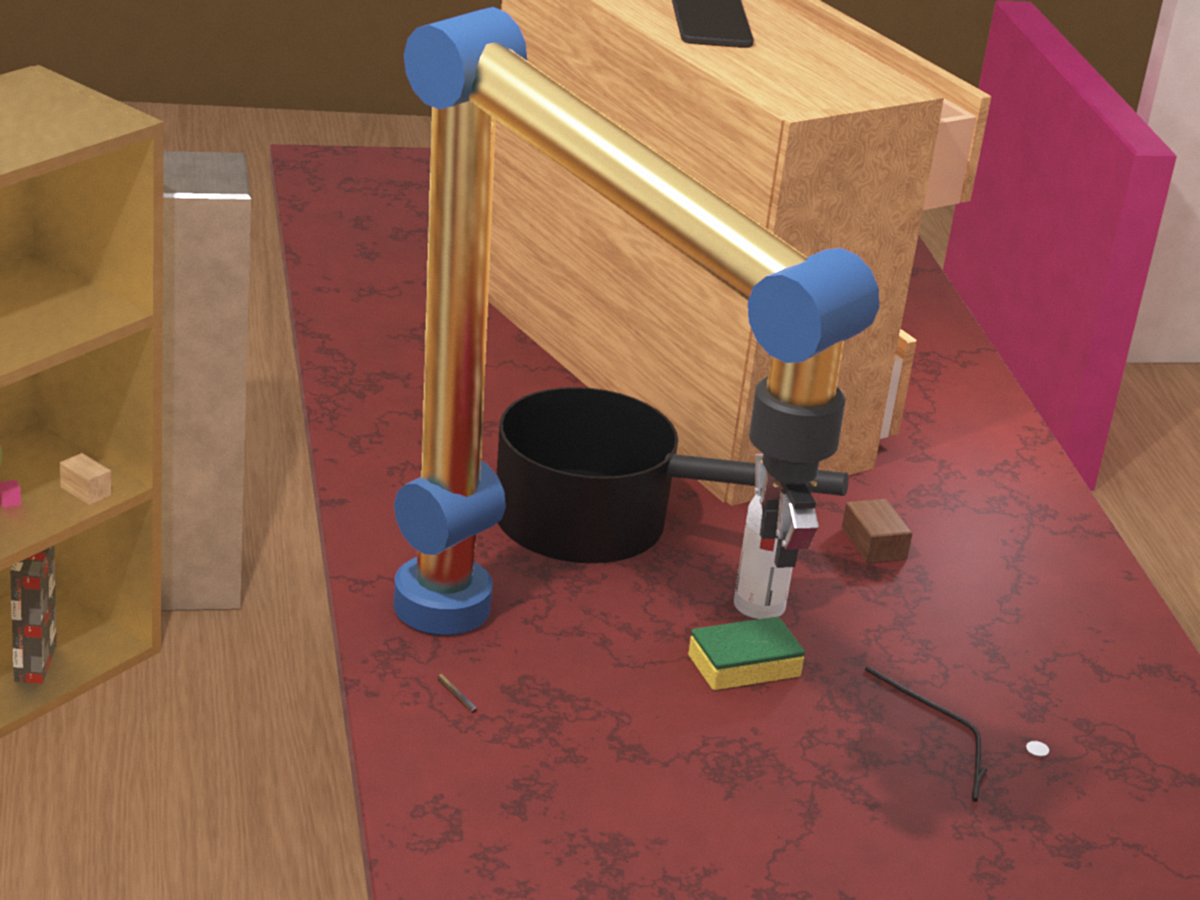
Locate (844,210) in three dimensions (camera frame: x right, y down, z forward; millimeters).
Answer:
(229, -224, 2148)

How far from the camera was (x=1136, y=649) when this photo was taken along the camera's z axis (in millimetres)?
2116

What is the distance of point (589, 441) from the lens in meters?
2.267

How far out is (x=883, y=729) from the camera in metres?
1.971

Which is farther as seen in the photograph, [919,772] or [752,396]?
[752,396]

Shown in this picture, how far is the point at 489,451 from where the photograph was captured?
7.561 feet

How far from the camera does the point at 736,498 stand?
2.260m

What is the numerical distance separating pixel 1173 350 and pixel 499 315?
6.562 ft

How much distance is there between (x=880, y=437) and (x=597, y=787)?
0.655m

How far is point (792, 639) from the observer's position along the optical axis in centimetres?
202.3

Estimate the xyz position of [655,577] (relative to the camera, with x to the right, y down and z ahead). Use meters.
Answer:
(0.052, 0.119, 2.138)

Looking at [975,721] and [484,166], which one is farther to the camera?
[975,721]

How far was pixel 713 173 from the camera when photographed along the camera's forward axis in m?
2.167

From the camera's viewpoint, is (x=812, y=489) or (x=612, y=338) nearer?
(x=812, y=489)

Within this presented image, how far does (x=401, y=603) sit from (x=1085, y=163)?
1.961 metres

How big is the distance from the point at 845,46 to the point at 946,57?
276.7cm

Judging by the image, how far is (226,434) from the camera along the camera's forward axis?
309.3 centimetres

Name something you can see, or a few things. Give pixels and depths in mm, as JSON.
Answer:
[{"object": "block", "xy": [876, 530], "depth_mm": 2188}]
